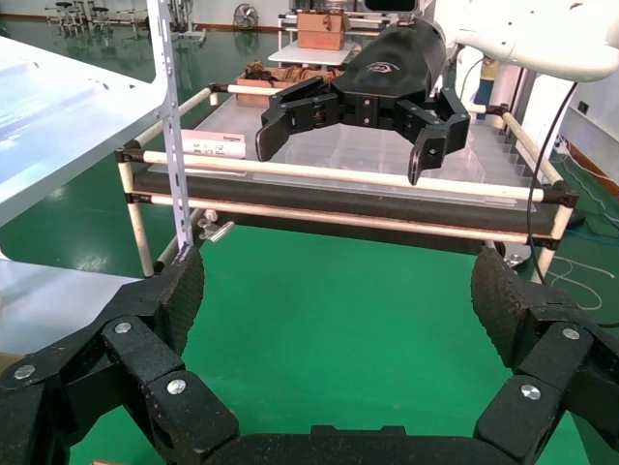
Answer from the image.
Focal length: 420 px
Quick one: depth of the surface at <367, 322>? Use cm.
64.9 cm

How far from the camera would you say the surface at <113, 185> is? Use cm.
281.3 cm

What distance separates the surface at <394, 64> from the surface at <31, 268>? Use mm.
896 mm

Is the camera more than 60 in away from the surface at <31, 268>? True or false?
false

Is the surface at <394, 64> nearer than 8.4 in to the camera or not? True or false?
false

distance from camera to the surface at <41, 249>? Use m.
2.228 m

